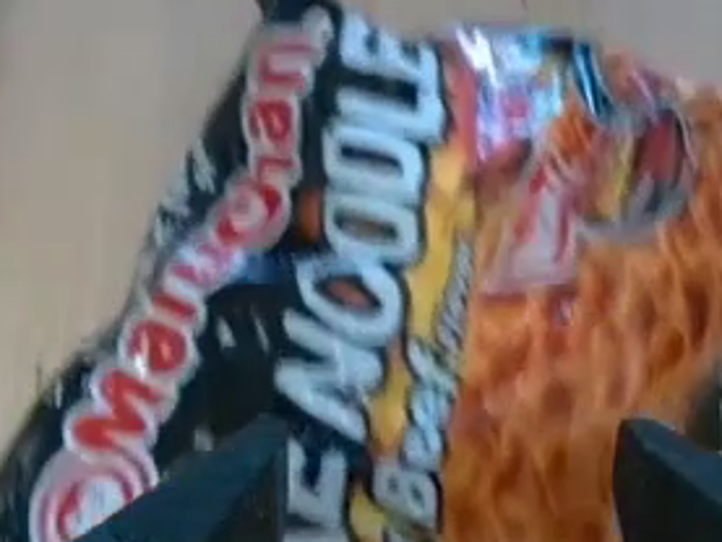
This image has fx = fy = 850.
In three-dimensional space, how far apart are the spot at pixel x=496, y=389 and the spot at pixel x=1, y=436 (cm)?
10.9 cm.
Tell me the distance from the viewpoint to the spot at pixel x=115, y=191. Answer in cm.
19.0 cm.
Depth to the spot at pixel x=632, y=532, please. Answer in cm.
9.8 cm.
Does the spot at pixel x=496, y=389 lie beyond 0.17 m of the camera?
No.
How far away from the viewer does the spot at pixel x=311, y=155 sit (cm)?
13.3 cm.
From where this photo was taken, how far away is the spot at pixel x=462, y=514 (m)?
0.113 m.
